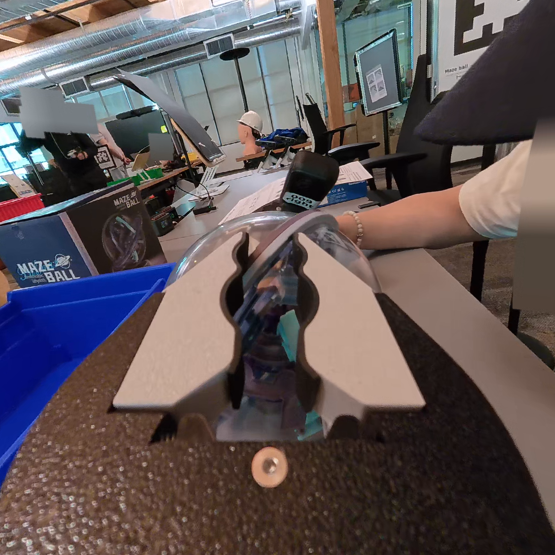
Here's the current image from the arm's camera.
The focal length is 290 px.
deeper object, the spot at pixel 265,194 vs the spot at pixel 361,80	spot at pixel 361,80
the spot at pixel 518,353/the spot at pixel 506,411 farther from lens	spot at pixel 518,353
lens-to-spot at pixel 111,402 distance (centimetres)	6.4
